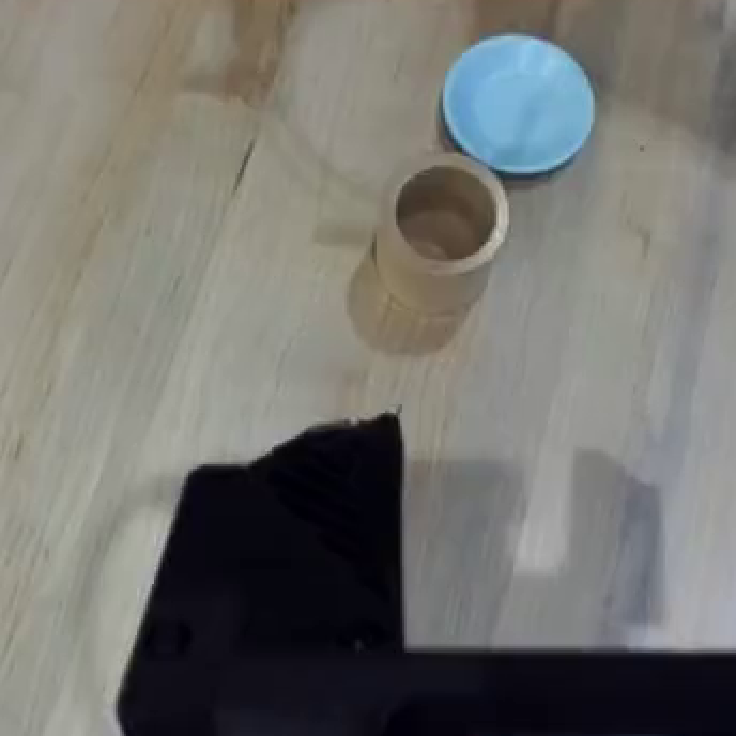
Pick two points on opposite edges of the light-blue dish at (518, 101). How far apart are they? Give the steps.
True span ≈ 7.7 cm
Opposite edges: (454, 67), (582, 140)
Span in the image = √((582 - 454)² + (140 - 67)²) = 147 px
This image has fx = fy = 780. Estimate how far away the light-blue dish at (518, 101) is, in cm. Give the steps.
Depth = focal length · true span / span in the image = 780 · 7.7 / 147 = 40.9 cm
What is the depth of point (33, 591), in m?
0.349
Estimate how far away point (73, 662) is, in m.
0.344
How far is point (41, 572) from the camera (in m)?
0.351
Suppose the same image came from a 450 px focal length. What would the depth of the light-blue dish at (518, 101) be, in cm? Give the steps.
Depth = focal length · true span / span in the image = 450 · 7.7 / 147 = 23.6 cm
